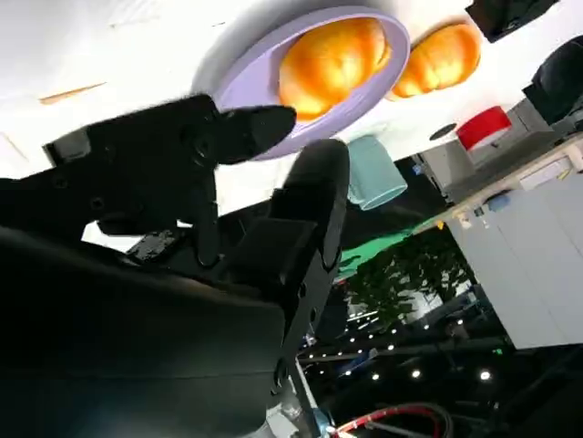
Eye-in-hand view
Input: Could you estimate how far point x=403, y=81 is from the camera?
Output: 0.37m
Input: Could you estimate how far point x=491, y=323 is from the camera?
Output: 3.81m
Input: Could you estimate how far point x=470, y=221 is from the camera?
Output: 2.44m
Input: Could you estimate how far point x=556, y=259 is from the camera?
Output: 2.08m
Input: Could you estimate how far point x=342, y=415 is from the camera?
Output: 4.47m
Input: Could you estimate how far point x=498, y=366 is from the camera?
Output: 3.74m
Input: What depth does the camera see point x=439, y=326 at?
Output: 4.05m
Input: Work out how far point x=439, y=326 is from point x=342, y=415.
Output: 1.68m
